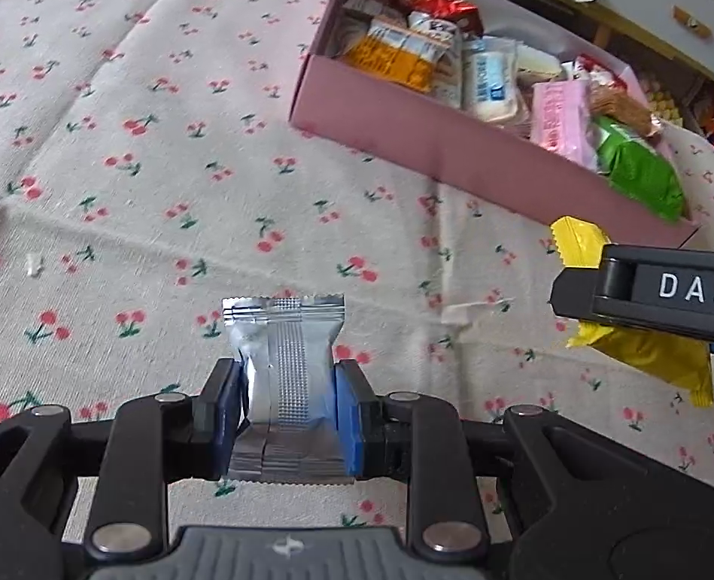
Please tell me the depth of the spot at (14,5) as seen from the camera. Use centimetres. Tell me briefly.
Answer:
Roughly 28.1 cm from the viewpoint.
How much distance separates the camera from the spot at (252,140) in centimetres? Tell me briefly.
Answer:
Close to 27.0 cm.
I'm checking: the spot at (50,449) further than 10 cm from the camera?
Answer:
no
Quick one: the spot at (372,258) nearer the lens than the spot at (466,517)?
Answer:
no
Next: the spot at (33,286) or the spot at (678,7), which is closer to the camera? Tell me briefly.
Answer:
The spot at (33,286).
Calculate the distance from the spot at (252,140) to the spot at (14,5). Use centimetres. Answer in a sentence.
Answer:
That's roughly 20.2 cm.
